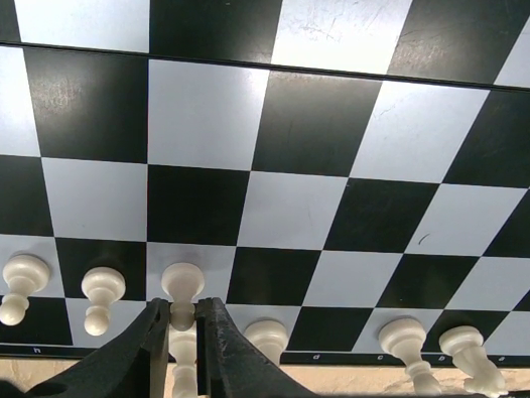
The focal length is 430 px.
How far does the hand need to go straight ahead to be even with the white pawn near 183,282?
11 millimeters
